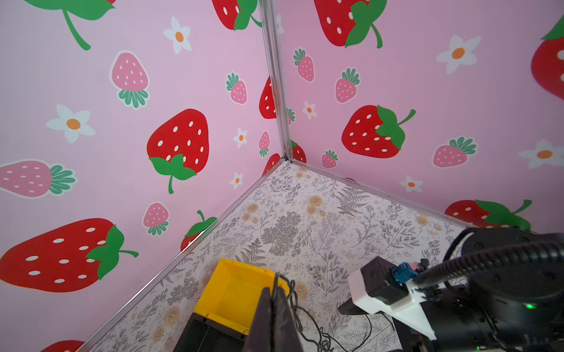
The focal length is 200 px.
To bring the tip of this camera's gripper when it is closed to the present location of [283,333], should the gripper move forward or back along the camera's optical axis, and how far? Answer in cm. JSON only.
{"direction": "back", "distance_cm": 2.9}

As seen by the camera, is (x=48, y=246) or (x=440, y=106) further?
(x=440, y=106)

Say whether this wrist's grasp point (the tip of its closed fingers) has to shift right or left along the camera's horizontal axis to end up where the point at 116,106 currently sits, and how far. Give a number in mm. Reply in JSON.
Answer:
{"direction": "left", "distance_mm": 324}

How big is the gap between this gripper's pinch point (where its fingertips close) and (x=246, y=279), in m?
0.46

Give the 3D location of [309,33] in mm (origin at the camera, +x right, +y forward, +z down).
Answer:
(99, 548, -394)

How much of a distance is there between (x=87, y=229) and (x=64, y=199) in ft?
0.26

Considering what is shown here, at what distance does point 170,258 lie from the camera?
62.6cm

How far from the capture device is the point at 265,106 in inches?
28.50

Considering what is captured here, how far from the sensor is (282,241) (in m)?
0.59

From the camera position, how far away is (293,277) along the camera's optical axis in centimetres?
51.1

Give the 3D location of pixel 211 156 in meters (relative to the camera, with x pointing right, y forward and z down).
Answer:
(-0.196, 0.619, -0.083)

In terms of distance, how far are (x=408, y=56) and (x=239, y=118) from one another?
1.544 feet

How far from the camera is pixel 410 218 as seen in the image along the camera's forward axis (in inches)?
22.30

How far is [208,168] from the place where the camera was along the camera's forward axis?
24.53 inches

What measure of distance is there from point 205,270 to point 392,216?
567 millimetres

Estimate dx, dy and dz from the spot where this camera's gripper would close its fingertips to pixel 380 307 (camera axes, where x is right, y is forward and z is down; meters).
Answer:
(0.106, 0.099, 0.062)

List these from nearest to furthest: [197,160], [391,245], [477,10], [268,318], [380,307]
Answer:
[268,318], [380,307], [477,10], [391,245], [197,160]

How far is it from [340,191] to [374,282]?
1.698ft

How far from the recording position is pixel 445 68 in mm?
411

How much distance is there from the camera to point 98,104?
38.4 cm

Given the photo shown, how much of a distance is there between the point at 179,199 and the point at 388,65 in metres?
0.65

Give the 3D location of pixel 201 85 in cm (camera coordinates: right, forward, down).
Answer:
(-19.3, 52.3, -24.7)

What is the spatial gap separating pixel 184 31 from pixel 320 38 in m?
0.34

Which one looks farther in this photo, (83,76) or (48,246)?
(48,246)

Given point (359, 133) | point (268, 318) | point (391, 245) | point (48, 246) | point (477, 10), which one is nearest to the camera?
point (268, 318)

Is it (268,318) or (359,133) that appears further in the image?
(359,133)

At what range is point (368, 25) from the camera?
453 mm
